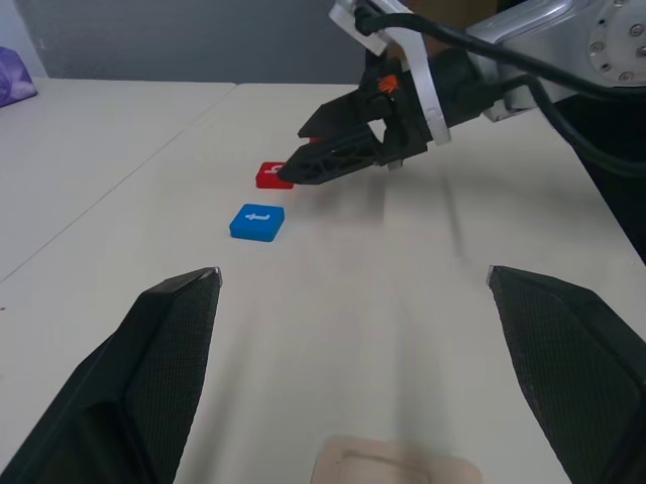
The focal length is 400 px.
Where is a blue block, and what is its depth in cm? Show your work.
Position in the image: (256, 222)
Endpoints: (234, 219), (280, 225)
Span in pixels = √((280 − 234)² + (225 − 219)²) = 46 px
True span ≈ 3.3 cm
Distance = focal length × true span ÷ span in pixels = 400 × 3.3 ÷ 46 = 28.7 cm
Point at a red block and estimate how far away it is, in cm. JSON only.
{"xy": [267, 178], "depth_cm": 32.7}
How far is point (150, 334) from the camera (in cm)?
6.7
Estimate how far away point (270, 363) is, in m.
0.193
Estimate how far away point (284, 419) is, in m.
0.170
